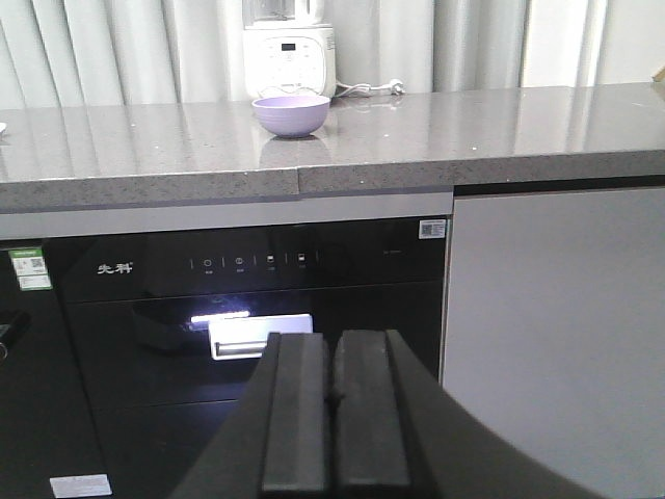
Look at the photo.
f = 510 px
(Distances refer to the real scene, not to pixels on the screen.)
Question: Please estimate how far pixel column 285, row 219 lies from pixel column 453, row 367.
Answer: 0.387 m

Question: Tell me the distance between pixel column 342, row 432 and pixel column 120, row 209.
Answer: 0.721 m

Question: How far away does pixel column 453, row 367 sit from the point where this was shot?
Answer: 0.878 m

